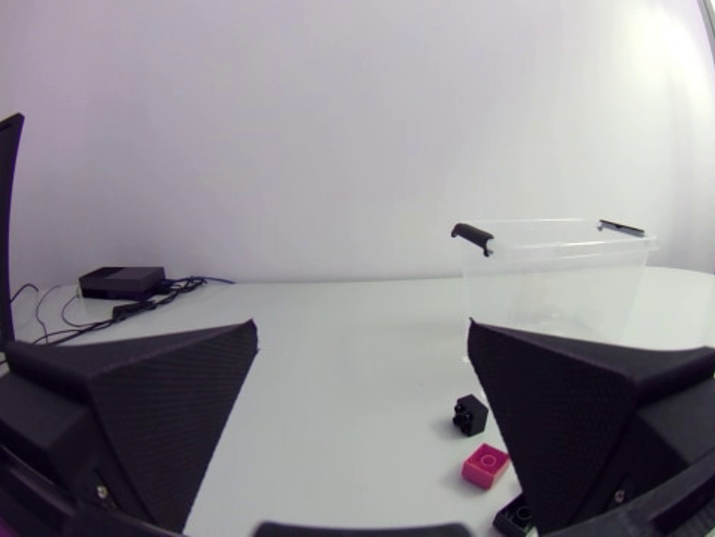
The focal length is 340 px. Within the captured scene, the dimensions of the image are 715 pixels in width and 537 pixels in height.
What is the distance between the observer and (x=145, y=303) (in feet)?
2.13

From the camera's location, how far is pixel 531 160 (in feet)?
2.40

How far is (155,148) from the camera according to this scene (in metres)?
0.73

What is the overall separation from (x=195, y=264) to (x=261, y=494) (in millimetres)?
697

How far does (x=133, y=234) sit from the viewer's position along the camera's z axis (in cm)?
79.1

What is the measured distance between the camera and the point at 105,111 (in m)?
0.69

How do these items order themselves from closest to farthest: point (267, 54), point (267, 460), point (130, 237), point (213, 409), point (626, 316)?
point (213, 409) → point (267, 460) → point (626, 316) → point (267, 54) → point (130, 237)

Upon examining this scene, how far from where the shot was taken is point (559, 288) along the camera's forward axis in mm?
347

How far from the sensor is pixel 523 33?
62.3 cm

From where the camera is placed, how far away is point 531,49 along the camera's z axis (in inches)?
25.10

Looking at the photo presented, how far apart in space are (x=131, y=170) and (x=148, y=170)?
6.1 centimetres

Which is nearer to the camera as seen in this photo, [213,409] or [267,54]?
[213,409]

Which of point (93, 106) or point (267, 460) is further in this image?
point (93, 106)

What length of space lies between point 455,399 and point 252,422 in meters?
0.23

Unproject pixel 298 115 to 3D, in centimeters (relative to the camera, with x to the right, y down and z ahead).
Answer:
(-13.6, -34.8, 70.9)

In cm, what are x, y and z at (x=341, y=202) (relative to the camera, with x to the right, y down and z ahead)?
(-3.6, -15.3, 77.0)

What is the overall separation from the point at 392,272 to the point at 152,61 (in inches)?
33.61

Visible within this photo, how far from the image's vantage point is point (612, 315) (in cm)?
37.4

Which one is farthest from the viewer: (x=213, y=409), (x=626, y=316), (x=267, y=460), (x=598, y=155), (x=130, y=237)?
(x=130, y=237)

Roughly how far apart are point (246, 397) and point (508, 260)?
0.34 meters

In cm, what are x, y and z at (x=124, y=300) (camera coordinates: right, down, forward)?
(-57.2, 8.9, 68.8)

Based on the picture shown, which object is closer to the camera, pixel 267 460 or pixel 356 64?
pixel 267 460

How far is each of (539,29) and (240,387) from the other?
973 mm
